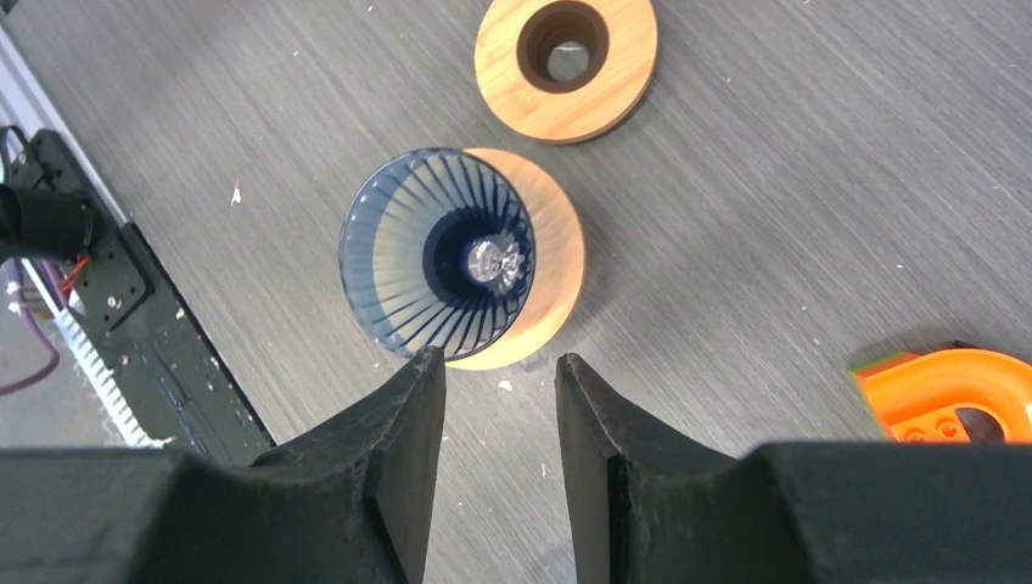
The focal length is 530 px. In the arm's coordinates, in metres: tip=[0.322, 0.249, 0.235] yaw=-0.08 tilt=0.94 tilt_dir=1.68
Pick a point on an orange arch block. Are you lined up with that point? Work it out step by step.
Orange arch block: at (915, 386)
Spot straight below the gripper: (585, 336)
Offset right in the picture ≈ 0.187 m
Offset up in the picture ≈ -0.026 m
Picture right, in the arm's axes = (cos(yaw), sin(yaw)) = (cos(-0.08), sin(-0.08)) = (0.997, -0.080)
Picture up, in the arm's axes = (-sin(yaw), cos(yaw)) = (0.080, 0.997)
Move = offset right · picture right + offset up · picture up = 0.187 · (0.997, -0.080) + (-0.026) · (0.080, 0.997) = (0.184, -0.041) m
New position = tip + move = (0.322, 0.249) + (0.184, -0.041) = (0.506, 0.208) m
Length of the move = √(0.184² + (-0.041)²) = 0.189 m
Lined up (within 0.02 m)? 0.189 ≥ 0.02, so no
